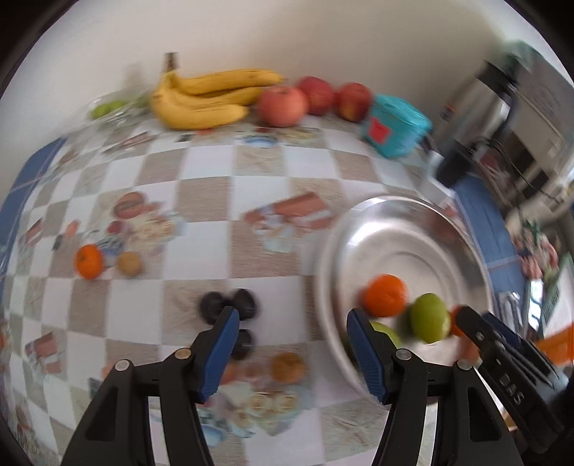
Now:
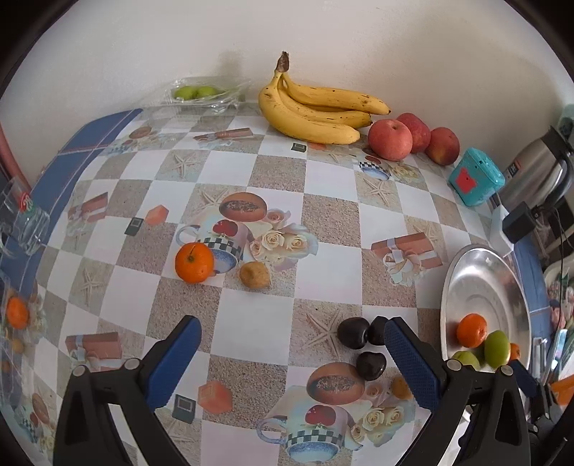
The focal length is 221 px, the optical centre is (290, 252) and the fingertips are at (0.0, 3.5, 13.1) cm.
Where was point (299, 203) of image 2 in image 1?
[174, 190]
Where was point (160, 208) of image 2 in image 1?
[74, 221]
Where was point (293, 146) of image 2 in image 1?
[181, 138]
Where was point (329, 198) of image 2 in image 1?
[202, 179]
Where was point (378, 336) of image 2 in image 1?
[242, 310]
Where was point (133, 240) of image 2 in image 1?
[58, 253]
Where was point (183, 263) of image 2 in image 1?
[78, 263]
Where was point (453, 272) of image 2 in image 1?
[349, 229]
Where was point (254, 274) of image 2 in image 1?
[123, 262]
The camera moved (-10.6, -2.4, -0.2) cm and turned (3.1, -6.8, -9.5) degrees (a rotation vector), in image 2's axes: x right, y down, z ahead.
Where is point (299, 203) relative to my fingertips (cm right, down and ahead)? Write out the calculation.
Same point in image 1: (174, 190)
Lens distortion: too large to triangulate
Estimated depth ≈ 24.4 cm
Right of the camera = (x - centre x) · depth / focal length = (299 - 290) · 24.4 / 221 = 1.0 cm
Down from the camera = (y - centre y) · depth / focal length = (203 - 252) · 24.4 / 221 = -5.4 cm
From the fingertips = (right, down, depth) - fingertips = (1.0, -5.4, 24.4) - (0.0, 3.5, 13.1) = (1.0, -8.9, 11.3) cm
Would closing now pinch that exact spot? no
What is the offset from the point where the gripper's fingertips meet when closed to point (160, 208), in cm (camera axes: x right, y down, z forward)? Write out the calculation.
Same point in image 1: (74, 221)
Lens distortion: too large to triangulate
Estimated depth ≈ 22.4 cm
Right of the camera ≈ -15.4 cm
Down from the camera ≈ -5.3 cm
From the fingertips = (right, down, depth) - fingertips = (-15.4, -5.3, 22.4) - (0.0, 3.5, 13.1) = (-15.4, -8.8, 9.3) cm
Would closing now pinch that exact spot? no
